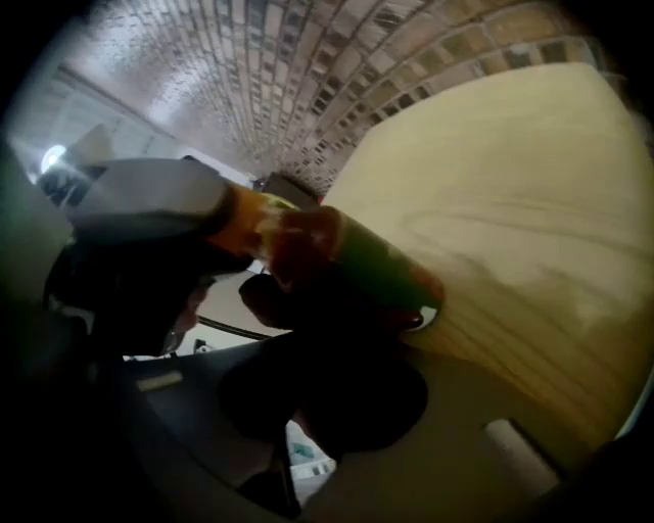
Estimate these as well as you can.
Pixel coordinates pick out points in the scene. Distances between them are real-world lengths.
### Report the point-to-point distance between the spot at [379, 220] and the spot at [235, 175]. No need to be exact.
537cm.

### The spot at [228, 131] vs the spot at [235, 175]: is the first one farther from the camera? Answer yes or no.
No.

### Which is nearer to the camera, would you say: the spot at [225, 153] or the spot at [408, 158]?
The spot at [408, 158].

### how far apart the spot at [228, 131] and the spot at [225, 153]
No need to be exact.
160cm.

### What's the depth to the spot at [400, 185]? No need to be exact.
20cm.

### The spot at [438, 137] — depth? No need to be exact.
17cm.

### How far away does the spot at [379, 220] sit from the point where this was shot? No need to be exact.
21cm.

